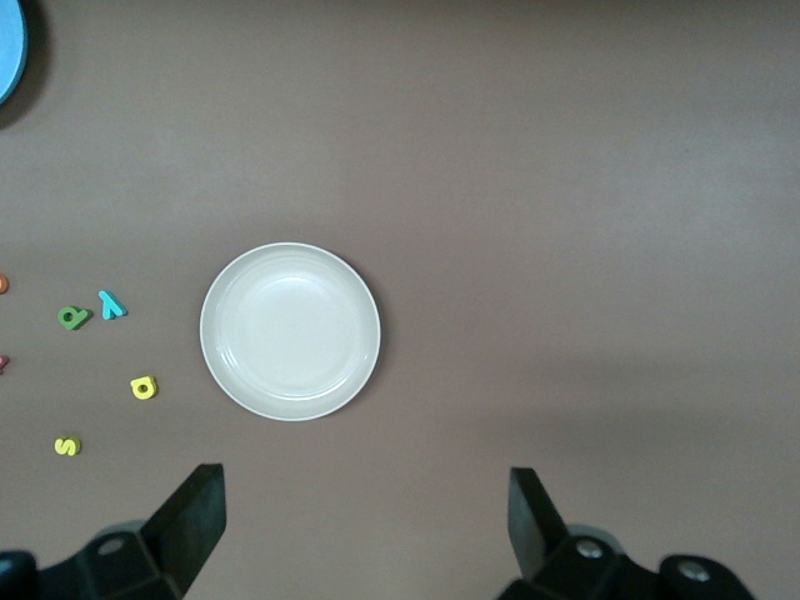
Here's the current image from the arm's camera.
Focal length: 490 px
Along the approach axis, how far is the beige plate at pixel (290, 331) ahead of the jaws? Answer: 15.2 inches
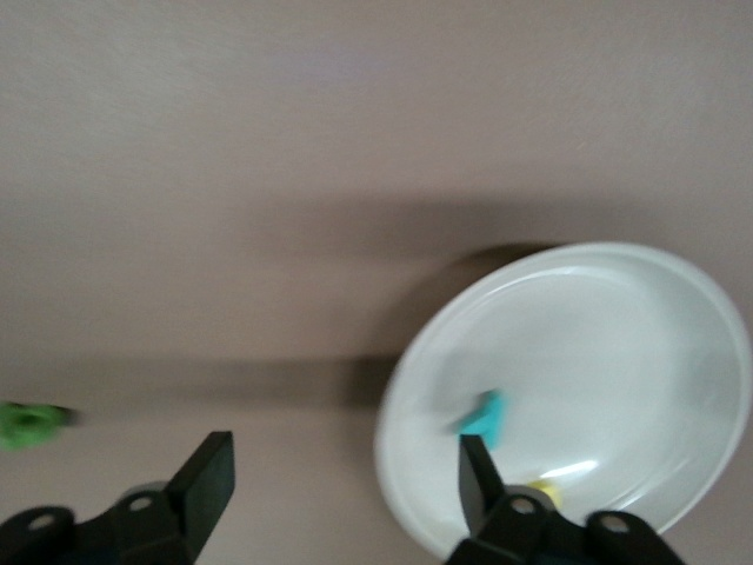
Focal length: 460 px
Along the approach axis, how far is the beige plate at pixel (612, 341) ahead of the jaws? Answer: 3.4 inches
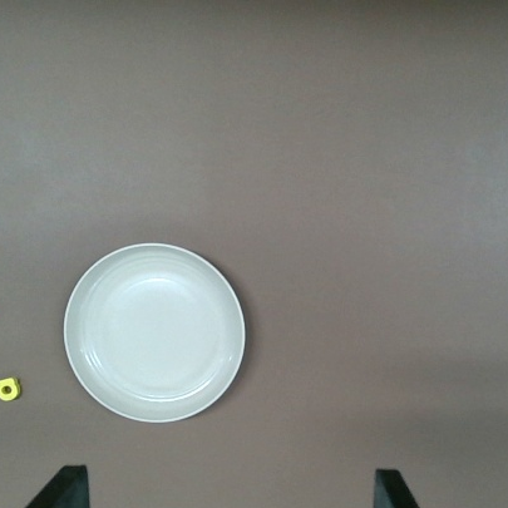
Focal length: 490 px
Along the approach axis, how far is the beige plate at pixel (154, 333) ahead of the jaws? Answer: 15.2 inches
